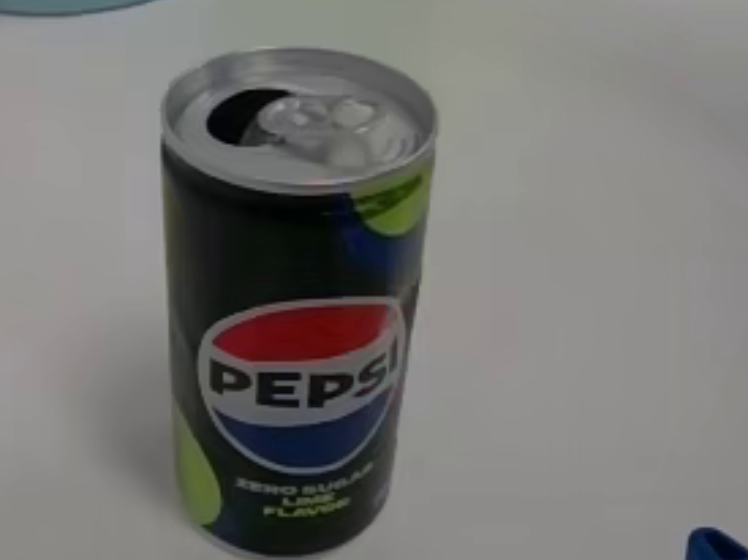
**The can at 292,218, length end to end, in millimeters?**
113 millimeters.

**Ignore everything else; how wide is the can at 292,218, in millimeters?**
49 millimeters.

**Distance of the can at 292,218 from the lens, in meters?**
0.187 meters.

